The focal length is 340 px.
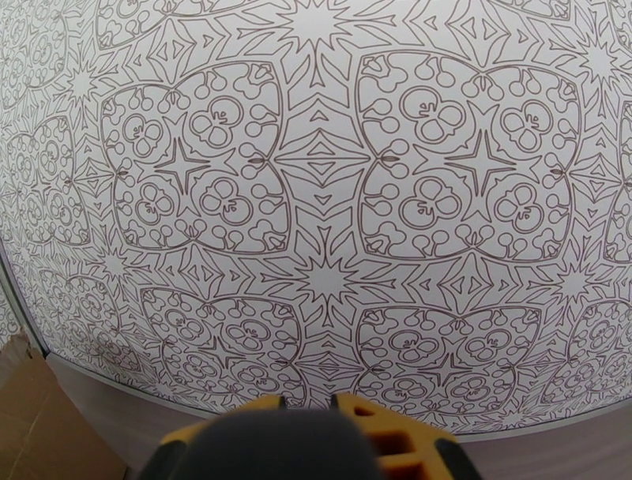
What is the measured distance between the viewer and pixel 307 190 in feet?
0.834

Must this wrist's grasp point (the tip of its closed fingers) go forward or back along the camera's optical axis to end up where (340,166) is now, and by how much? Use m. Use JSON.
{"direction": "forward", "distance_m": 0.152}

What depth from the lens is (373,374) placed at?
0.319 metres

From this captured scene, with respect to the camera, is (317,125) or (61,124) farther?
(61,124)

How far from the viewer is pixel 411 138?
22.3cm

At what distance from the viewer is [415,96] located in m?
0.210

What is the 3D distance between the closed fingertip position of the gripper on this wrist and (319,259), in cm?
19.0

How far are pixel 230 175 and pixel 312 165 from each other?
6.9 centimetres

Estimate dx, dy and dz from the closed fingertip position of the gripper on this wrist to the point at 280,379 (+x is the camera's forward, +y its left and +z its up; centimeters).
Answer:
(25.8, 3.8, -10.5)

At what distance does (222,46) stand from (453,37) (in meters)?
0.175

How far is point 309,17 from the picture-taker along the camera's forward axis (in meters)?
0.199

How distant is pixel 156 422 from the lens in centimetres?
35.9

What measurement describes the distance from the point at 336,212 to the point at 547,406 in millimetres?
382

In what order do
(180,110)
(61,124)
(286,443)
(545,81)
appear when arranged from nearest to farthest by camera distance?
(286,443) < (545,81) < (180,110) < (61,124)

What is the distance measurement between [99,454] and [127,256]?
0.232 meters

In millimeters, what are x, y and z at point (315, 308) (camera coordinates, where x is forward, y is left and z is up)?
(297, -3, -60)

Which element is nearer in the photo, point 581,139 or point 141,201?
point 581,139

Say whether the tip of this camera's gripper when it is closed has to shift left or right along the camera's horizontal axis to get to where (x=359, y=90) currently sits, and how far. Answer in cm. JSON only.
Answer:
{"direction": "right", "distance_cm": 3.1}

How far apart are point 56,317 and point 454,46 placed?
2.110ft

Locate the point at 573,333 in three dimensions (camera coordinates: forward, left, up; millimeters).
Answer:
(256, -284, -100)

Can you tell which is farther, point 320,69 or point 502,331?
point 502,331

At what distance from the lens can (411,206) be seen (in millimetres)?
244

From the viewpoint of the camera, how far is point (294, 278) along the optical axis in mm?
289

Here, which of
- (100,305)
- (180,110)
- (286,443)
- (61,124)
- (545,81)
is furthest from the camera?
(100,305)

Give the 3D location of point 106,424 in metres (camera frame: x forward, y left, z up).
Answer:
(0.341, 0.294, -0.261)

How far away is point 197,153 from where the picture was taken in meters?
0.258

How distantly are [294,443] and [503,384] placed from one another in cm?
34.3
